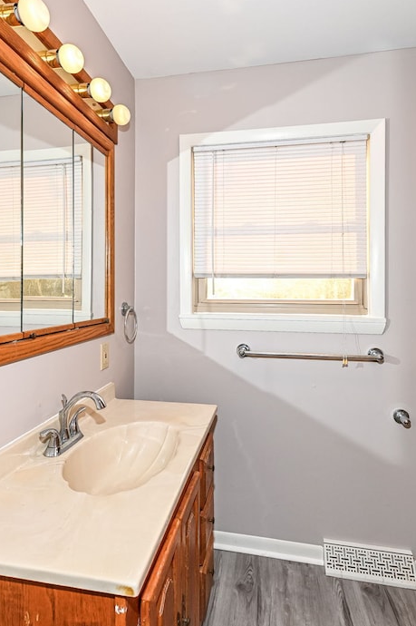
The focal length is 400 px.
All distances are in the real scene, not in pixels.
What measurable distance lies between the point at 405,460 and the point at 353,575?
0.55 meters

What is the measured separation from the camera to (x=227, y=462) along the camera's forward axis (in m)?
2.06

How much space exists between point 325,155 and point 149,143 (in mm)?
884

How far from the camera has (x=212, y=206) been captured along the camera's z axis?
2.01m

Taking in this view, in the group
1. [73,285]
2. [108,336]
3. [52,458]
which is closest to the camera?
[52,458]

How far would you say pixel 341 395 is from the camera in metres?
1.95

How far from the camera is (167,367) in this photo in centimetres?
209

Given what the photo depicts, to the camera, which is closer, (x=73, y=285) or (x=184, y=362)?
(x=73, y=285)

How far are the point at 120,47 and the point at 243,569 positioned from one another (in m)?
2.46

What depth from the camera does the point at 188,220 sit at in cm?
201

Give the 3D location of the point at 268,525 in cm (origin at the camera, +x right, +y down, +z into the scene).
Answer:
(29, 103, 205)

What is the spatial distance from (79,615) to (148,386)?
53.7 inches

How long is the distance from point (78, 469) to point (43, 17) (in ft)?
4.20

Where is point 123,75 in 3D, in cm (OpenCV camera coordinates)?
(-41, -116, 187)

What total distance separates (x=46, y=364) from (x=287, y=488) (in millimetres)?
1347

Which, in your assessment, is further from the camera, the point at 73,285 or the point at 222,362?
the point at 222,362

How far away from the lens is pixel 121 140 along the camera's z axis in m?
1.88

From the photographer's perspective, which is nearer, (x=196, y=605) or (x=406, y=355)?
(x=196, y=605)

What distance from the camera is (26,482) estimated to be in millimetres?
1058

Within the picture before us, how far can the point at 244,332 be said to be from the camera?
2.00 metres

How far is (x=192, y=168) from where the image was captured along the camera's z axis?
201cm

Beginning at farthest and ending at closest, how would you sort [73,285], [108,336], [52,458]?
1. [108,336]
2. [73,285]
3. [52,458]

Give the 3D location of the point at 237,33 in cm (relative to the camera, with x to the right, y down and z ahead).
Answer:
(13, -121, 166)
